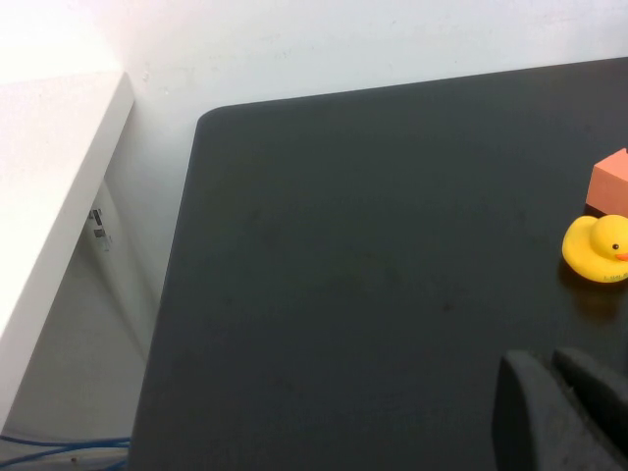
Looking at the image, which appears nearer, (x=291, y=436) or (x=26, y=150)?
(x=291, y=436)

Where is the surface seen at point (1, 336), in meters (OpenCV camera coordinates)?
(-0.197, 0.059, 0.377)

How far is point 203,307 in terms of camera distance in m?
0.450

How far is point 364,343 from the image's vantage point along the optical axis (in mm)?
407

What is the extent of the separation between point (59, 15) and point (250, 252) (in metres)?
0.375

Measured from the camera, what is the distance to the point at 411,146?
1.989 ft

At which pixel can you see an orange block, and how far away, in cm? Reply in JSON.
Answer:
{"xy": [610, 182], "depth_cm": 47.9}

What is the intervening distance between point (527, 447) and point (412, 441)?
27.0 centimetres

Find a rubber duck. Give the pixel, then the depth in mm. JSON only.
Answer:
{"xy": [596, 249], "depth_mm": 427}

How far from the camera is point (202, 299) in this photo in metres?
0.457

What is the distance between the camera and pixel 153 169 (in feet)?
2.576

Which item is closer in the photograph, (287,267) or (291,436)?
(291,436)

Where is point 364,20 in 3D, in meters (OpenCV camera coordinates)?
(0.055, -0.250, 0.678)

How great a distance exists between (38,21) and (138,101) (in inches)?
5.22

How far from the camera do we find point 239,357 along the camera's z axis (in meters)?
0.408

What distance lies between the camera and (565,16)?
0.689m

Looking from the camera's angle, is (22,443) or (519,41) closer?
(519,41)

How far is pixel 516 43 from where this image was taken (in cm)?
70.6

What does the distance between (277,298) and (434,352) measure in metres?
0.124
